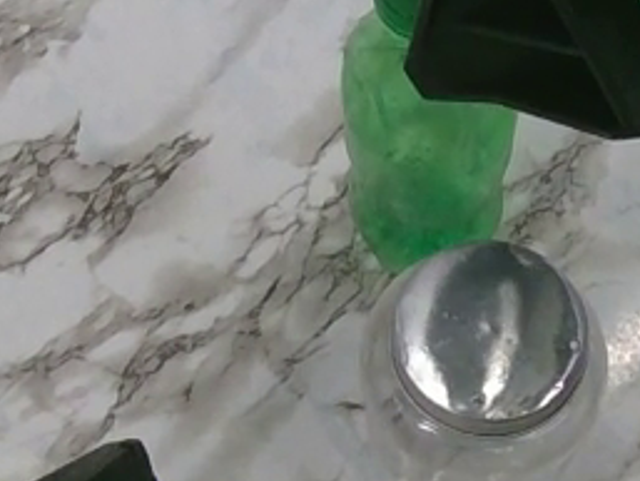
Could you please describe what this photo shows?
A translucent green bottle and a clear container with a shiny silver lid are close together on a white surface with grey-brown marble veining. Dark parts, probably of the gripper, reach in at the top right and bottom left.

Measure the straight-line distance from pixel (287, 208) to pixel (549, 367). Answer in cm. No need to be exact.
Around 19 cm

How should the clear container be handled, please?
Gently, gripping around its sides

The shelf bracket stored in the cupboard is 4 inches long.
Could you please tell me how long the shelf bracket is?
4 inches

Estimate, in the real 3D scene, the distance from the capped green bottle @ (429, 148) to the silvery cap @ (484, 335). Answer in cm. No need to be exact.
Around 8 cm

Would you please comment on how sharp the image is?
The image is somewhat soft and lacks fine detail.

